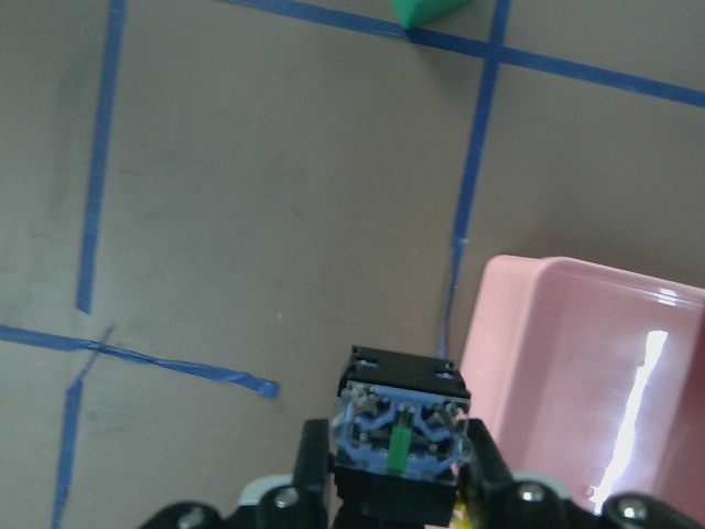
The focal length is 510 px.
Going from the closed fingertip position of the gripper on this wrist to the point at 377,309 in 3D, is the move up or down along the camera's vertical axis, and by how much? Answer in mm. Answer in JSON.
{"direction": "up", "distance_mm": 29}

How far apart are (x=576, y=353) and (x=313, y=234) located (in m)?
0.197

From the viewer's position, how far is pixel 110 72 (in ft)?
1.039

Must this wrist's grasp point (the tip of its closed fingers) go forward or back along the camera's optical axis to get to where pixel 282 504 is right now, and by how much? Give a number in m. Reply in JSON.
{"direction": "back", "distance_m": 0.051}

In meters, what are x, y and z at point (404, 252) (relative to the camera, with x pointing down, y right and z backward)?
(-0.009, 0.034, -0.338)

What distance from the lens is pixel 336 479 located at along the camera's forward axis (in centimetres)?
13.6

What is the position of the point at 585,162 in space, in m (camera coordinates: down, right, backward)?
(-0.068, 0.152, -0.335)

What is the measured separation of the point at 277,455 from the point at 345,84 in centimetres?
25.2

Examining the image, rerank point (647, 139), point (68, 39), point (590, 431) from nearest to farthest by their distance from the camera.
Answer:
point (68, 39) < point (647, 139) < point (590, 431)

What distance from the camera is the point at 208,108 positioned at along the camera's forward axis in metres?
0.322

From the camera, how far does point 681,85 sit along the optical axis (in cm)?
33.2

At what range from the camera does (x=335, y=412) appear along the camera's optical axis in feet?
0.485

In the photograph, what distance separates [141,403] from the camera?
1.130ft

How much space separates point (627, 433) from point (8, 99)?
1.529 ft

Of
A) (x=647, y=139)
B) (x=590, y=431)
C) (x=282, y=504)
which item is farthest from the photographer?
(x=590, y=431)

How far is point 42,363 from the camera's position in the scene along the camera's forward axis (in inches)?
13.32

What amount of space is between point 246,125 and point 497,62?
164 mm

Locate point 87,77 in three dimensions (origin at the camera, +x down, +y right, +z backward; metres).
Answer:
(-0.117, -0.165, -0.316)

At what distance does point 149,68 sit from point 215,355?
18.7 centimetres

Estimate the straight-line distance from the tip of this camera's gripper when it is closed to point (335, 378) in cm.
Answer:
19.0

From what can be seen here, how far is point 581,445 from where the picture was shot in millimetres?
359

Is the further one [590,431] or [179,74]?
[590,431]

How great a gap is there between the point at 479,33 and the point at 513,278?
16.0 cm

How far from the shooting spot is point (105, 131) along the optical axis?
1.053 ft

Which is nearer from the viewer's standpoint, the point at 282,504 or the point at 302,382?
the point at 282,504

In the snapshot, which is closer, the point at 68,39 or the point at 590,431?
the point at 68,39

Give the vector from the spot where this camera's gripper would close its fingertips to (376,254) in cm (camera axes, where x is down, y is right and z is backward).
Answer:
(-6.6, 0.3, -17.7)
